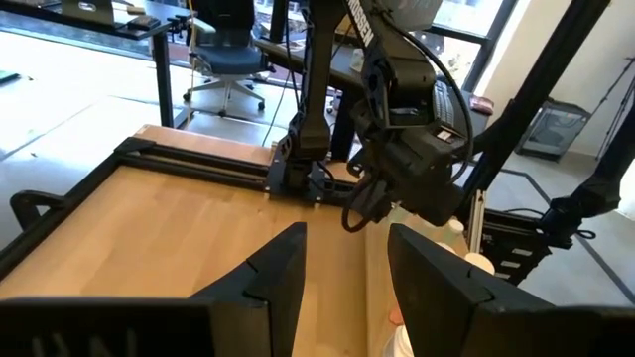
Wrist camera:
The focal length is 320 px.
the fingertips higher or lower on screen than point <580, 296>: higher
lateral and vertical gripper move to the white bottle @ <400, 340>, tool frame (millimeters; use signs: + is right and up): [+76, -224]
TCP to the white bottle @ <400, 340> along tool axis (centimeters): 17.0
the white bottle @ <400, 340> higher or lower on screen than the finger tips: lower
